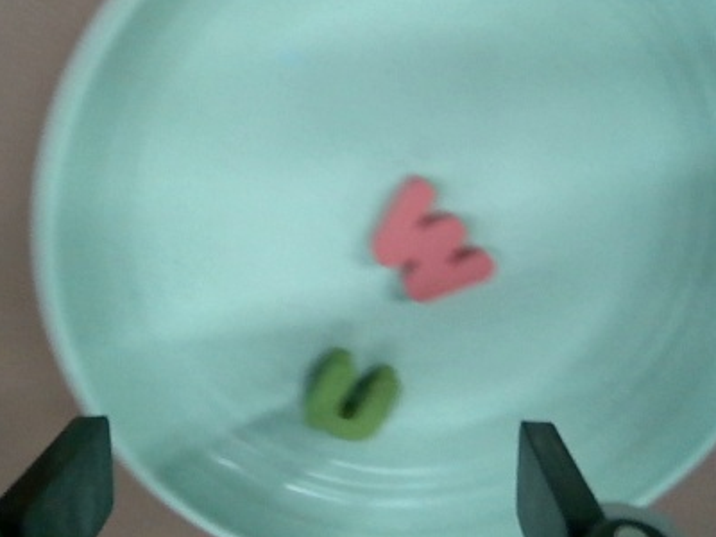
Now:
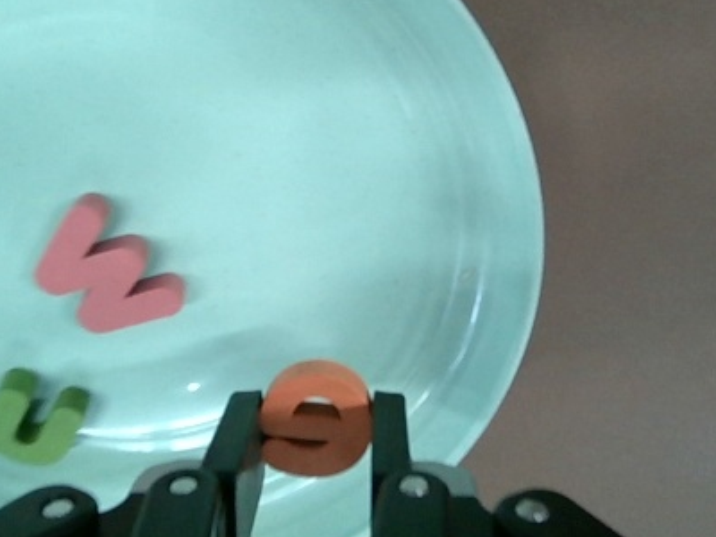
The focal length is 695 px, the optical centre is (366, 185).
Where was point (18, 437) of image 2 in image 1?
[340, 413]
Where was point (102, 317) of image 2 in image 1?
[423, 285]
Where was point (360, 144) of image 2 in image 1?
[639, 116]
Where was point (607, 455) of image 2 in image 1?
out of view
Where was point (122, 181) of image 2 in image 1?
[441, 164]
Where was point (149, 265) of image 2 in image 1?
[458, 240]
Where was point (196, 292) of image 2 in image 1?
[498, 262]
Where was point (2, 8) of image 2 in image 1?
[358, 19]
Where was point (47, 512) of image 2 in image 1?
on the gripper
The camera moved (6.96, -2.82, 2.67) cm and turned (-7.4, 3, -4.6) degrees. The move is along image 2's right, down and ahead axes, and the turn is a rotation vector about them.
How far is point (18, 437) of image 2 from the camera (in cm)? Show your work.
In image 1: (340, 413)
Lens distortion: small
With the camera's turn undone = (340, 413) rotated by (7.4, -3, 4.6) degrees = (291, 314)
Disparity in x = 291 - 18 = 273 px
Pixels from centre = 291 - 366 = -75 px
Depth = (focal length · move right - pixels from centre · move ahead) / disparity = (695 · 6.96 - (-75) · 2.67) / 273 = (4837.2 - (-200.25)) / 273 = 5037.45 / 273 = 18.5 cm
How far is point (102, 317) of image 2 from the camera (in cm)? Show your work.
In image 1: (423, 285)
Lens distortion: small
With the camera's turn undone = (423, 285) rotated by (7.4, -3, 4.6) degrees = (382, 197)
Disparity in x = 382 - 102 = 280 px
Pixels from centre = 382 - 366 = 16 px
Depth = (focal length · move right - pixels from centre · move ahead) / disparity = (695 · 6.96 - 16 · 2.67) / 280 = (4837.2 - 42.72) / 280 = 4794.48 / 280 = 17.1 cm
